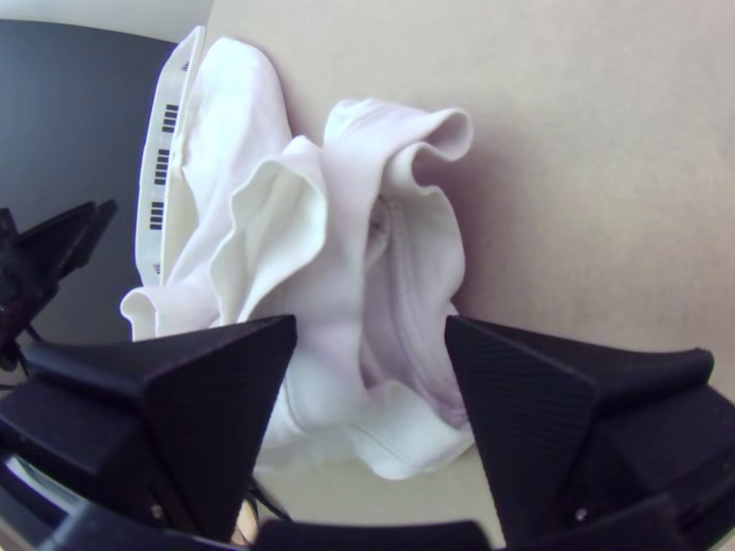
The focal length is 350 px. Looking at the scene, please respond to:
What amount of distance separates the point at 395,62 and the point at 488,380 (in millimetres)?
187

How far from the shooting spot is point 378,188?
10.9cm

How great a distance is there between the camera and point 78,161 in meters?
0.944

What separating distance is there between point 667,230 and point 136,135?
4.980 ft

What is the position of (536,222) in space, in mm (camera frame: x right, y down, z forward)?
(73, -21, 139)

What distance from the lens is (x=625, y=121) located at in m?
0.104

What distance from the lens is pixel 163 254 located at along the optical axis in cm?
53.8

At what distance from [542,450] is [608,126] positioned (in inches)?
4.99

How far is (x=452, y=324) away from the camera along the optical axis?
9.9cm

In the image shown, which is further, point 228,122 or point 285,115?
point 228,122

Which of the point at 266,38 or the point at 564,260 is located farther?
the point at 266,38

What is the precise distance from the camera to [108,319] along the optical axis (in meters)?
1.125

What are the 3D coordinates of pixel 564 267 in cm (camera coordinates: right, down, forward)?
(8.3, -0.1, 13.2)

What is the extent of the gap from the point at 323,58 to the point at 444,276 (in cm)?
20.7

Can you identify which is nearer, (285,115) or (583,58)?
(583,58)

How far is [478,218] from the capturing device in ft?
0.521

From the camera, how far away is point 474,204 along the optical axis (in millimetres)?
160
